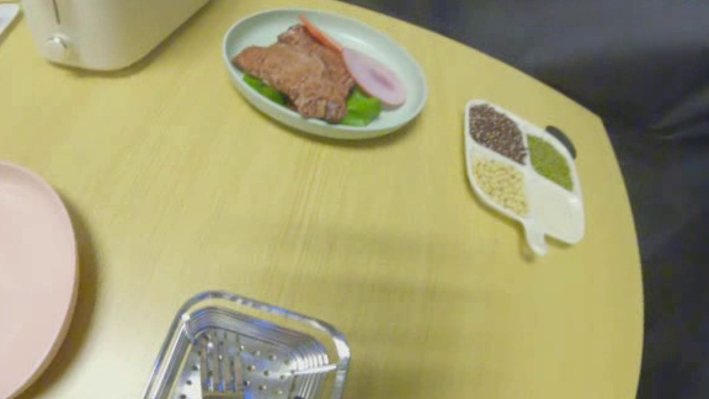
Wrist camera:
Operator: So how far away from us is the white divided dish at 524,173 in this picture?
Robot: Depth: 382 millimeters.
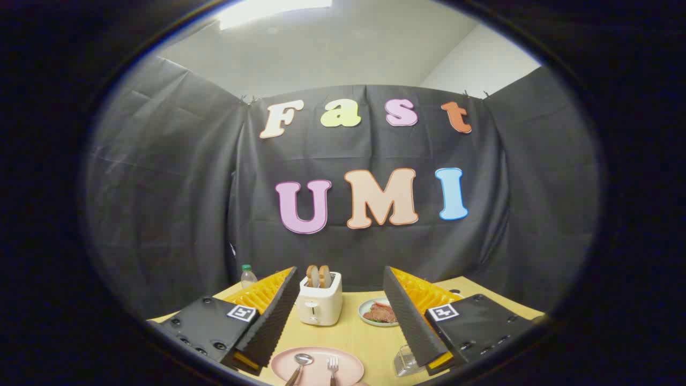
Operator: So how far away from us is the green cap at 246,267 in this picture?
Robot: Depth: 456 millimeters.
